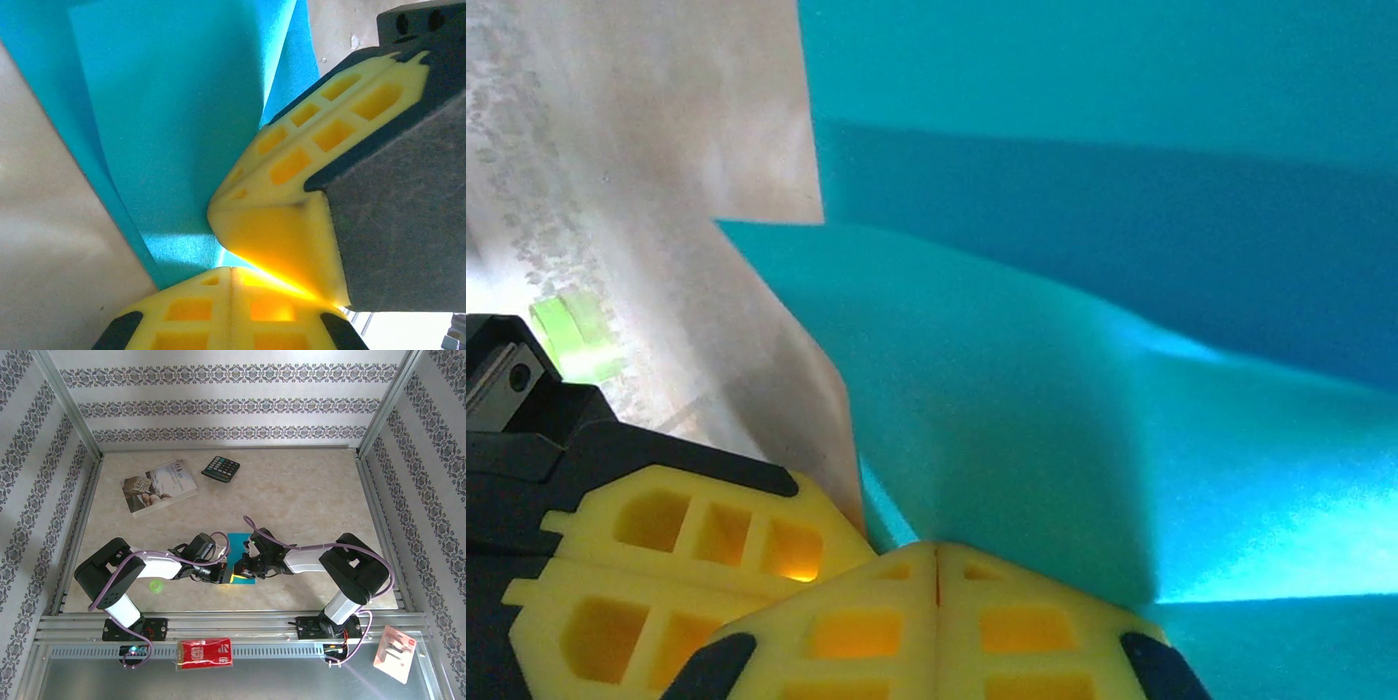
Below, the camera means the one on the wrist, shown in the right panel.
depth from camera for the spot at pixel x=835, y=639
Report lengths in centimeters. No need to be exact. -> Around 7 centimeters.
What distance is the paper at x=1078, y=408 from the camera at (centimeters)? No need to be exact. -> The camera is 6 centimeters from the paper at x=1078, y=408.
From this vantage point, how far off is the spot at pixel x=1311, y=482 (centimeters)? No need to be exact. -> Close to 5 centimeters.
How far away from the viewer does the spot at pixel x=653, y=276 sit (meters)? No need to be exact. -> Estimated at 0.16 meters.
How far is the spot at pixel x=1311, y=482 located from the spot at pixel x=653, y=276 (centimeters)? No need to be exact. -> Best guess: 16 centimeters.
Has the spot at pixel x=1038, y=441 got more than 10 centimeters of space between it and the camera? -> no
